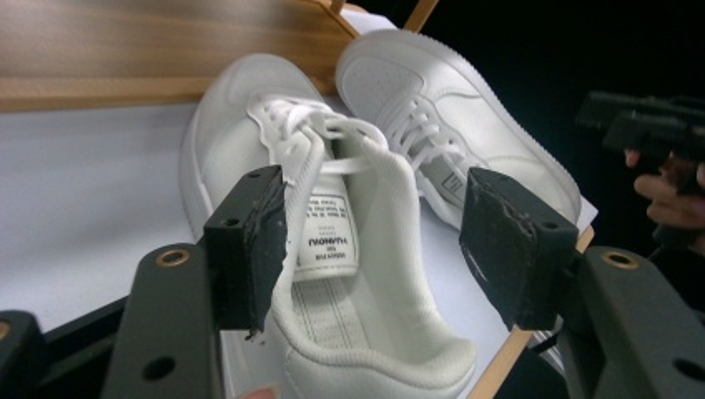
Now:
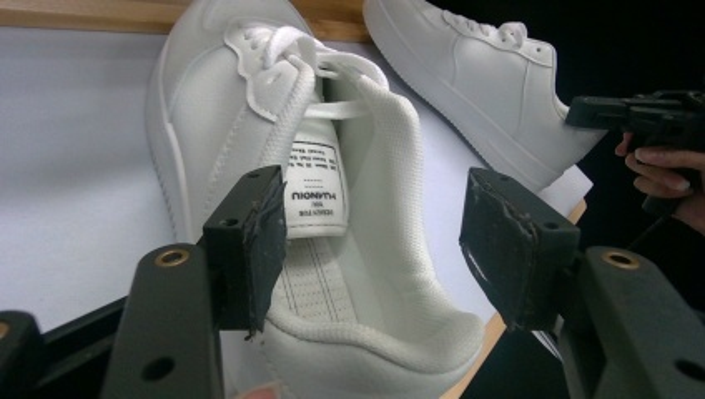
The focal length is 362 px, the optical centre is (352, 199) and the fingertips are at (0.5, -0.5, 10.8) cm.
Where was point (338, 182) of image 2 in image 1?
[348, 228]
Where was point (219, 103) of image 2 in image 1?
[246, 166]
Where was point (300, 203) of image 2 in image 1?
[316, 248]
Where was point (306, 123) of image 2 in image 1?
[320, 179]
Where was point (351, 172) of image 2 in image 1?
[359, 219]
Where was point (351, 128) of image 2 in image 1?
[358, 182]
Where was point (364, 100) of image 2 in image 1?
[367, 157]
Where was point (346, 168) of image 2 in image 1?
[355, 216]
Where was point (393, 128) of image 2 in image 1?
[392, 180]
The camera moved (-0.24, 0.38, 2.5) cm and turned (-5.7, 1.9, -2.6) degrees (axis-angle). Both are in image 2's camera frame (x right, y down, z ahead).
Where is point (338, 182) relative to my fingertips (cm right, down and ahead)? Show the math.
In image 1: (348, 228)
Lens distortion: small
Without the rotation = (348, 228) rotated by (5.7, -1.9, 2.6) degrees = (336, 191)
Parallax in y = 191 − 182 = 9 px, too small to triangulate
Depth ≈ 17.2 cm
Right of the camera = (x − centre x) × depth / focal length = (338 − 352) × 17.2 / 362 = -0.7 cm
Down from the camera = (y − centre y) × depth / focal length = (182 − 199) × 17.2 / 362 = -0.8 cm
From the fingertips = (right, down, depth) − fingertips = (-0.7, -0.8, 17.2) − (0.5, -0.5, 10.8) = (-1.2, -0.3, 6.4) cm
Between the fingers? no
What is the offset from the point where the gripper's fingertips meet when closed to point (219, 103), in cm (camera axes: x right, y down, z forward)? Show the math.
In image 1: (246, 166)
Lens distortion: small
Without the rotation = (246, 166) rotated by (5.7, -1.9, 2.6) degrees = (234, 123)
Parallax in y = 123 − 103 = 20 px
Pixels from centre = 123 − 199 = -76 px
Depth = (focal length × move down − pixels from centre × move ahead) / parallax = (362 × 0.38 − (-76) × 2.5) / 20 = (137.56 − (-190)) / 20 = 327.56 / 20 = 16.4 cm
Right of the camera = (x − centre x) × depth / focal length = (219 − 352) × 16.4 / 362 = -6.0 cm
Down from the camera = (y − centre y) × depth / focal length = (103 − 199) × 16.4 / 362 = -4.3 cm
From the fingertips = (right, down, depth) − fingertips = (-6.0, -4.3, 16.4) − (0.5, -0.5, 10.8) = (-6.5, -3.8, 5.6) cm
Between the fingers? no
